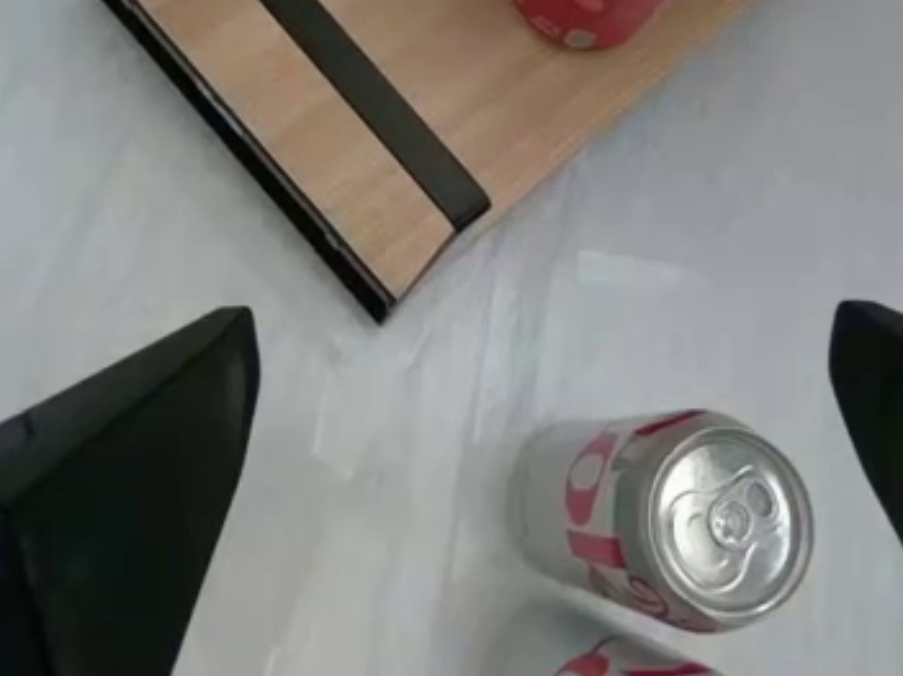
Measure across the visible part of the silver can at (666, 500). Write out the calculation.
Actual size ~ 6.8 cm
Edges: (624, 607), (703, 409)
Size in the image = sqrt((703 - 624)**2 + (607 - 409)**2) = 213 px
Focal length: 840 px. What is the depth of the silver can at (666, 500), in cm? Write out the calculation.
Depth = focal length * actual size / size in the image = 840 * 6.8 / 213 = 26.8 cm
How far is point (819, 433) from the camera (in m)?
0.390
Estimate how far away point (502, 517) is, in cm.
34.8
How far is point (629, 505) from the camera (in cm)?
25.1
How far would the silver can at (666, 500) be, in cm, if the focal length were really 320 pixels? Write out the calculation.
Depth = focal length * actual size / size in the image = 320 * 6.8 / 213 = 10.2 cm
